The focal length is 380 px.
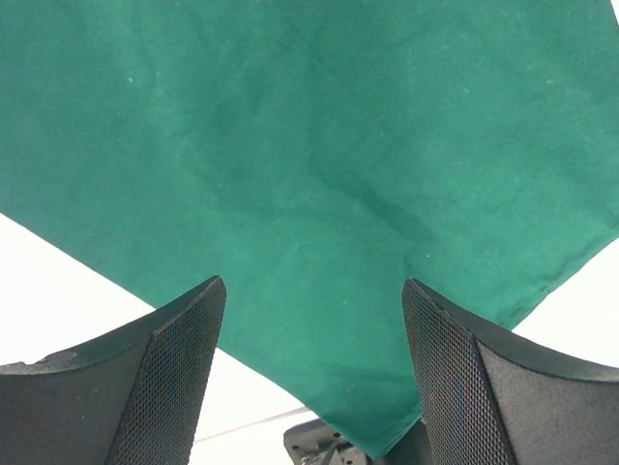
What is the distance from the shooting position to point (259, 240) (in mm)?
275

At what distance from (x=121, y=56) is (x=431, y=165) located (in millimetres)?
209

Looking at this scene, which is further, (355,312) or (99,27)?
(355,312)

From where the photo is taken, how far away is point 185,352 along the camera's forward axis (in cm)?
10.4

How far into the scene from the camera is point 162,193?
25.7cm

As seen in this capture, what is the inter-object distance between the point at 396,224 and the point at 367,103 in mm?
88

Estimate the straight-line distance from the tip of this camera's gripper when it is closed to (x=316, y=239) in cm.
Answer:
13.0

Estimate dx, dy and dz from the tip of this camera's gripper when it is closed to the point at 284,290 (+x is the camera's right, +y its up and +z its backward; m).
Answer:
(-0.023, -0.022, -0.143)

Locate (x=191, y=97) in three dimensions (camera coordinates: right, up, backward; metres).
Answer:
(-0.077, 0.086, -0.235)

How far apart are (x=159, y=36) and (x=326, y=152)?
122 millimetres

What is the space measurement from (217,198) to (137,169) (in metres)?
0.06

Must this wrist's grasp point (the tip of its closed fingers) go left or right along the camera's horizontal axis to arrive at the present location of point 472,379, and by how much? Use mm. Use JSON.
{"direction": "right", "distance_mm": 36}

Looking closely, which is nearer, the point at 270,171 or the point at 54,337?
the point at 270,171

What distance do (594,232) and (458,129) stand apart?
14.3 cm

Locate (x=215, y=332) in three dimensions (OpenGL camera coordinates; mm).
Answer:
(-36, -35, -136)

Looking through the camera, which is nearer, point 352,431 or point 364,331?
point 364,331

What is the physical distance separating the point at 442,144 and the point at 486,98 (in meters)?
0.04

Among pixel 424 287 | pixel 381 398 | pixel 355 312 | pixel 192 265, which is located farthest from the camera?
pixel 381 398

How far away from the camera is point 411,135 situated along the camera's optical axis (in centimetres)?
25.3

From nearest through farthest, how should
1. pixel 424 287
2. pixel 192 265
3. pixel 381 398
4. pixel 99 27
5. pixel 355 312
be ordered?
pixel 424 287, pixel 99 27, pixel 192 265, pixel 355 312, pixel 381 398

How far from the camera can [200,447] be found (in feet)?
1.16

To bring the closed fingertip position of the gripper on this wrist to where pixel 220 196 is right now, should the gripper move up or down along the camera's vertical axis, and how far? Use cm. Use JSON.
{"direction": "up", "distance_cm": 4.7}

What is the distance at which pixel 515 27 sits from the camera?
231 millimetres

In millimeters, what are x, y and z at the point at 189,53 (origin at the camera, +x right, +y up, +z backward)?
(-76, 109, -225)

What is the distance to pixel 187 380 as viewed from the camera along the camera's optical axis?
106 millimetres

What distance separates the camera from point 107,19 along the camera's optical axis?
8.48 inches

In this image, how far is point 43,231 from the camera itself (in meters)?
0.26
